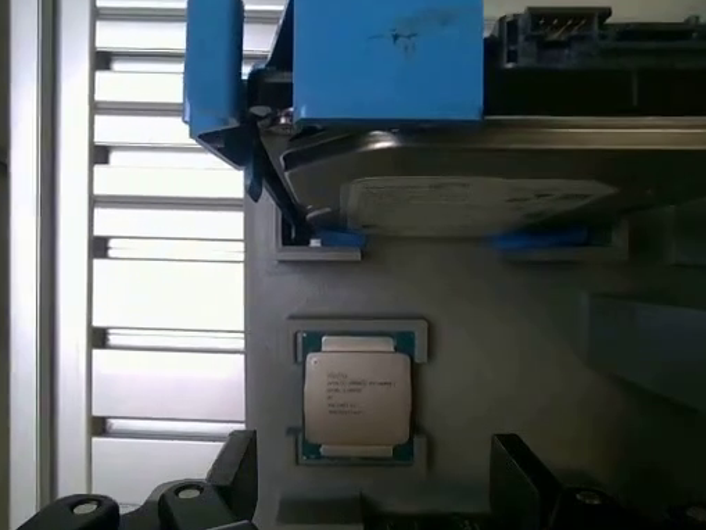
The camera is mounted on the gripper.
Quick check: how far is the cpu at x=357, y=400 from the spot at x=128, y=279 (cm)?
about 11.2 cm
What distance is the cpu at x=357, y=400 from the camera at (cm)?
about 21.4 cm
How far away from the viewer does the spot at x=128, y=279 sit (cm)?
about 23.3 cm
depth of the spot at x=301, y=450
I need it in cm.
about 21.6 cm
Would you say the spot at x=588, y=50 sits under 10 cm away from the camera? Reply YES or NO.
YES
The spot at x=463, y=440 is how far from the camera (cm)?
about 22.8 cm
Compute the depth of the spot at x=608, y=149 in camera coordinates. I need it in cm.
about 8.6 cm
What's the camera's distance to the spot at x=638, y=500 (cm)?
about 22.9 cm
